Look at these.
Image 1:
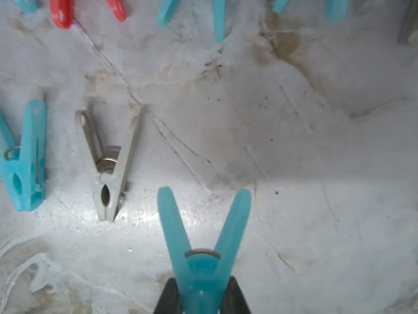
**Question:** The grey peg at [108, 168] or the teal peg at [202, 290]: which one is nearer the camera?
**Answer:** the teal peg

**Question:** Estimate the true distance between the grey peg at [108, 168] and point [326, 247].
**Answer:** 5.4 in

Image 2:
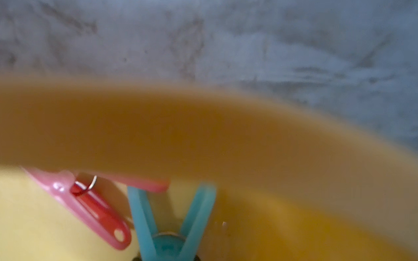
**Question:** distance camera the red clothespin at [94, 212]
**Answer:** 3.1 in

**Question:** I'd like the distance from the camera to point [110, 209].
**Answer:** 3.3 in

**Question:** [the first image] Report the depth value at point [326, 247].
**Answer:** 5.9 in

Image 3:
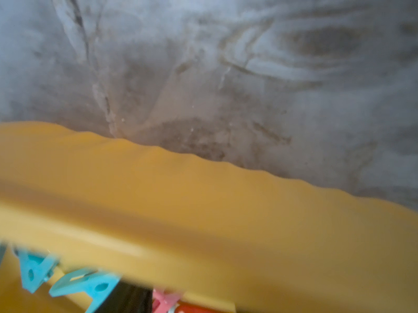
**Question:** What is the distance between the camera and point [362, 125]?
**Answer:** 3.1 in

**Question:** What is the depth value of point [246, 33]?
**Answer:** 2.8 in

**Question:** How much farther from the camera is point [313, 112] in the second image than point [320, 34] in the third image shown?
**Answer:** 0.8 in

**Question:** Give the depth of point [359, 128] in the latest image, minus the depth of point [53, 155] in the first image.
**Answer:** -1.9 in

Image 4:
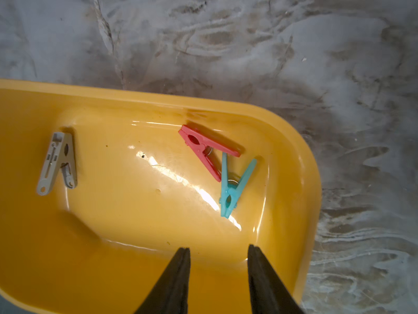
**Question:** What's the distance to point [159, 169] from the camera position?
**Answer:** 6.9 in

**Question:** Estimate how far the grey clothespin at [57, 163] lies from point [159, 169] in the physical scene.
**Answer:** 3.7 in

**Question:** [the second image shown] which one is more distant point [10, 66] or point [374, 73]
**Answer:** point [374, 73]

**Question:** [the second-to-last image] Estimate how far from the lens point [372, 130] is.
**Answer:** 3.1 in

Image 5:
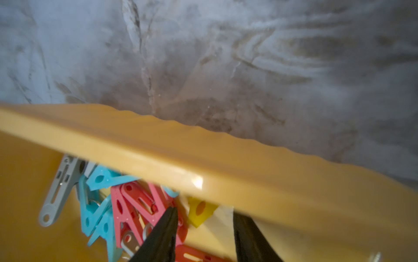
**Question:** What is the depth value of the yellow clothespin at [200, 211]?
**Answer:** 3.6 in

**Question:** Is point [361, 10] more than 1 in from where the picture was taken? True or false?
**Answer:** true

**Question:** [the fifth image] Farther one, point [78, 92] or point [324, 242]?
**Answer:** point [78, 92]

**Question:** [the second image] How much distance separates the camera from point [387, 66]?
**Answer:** 3.5 in

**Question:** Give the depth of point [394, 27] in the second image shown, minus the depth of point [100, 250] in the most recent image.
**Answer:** -2.0 in

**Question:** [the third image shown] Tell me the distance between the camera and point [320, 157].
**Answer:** 3.3 in

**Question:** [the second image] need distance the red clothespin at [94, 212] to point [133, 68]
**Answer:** 2.1 in

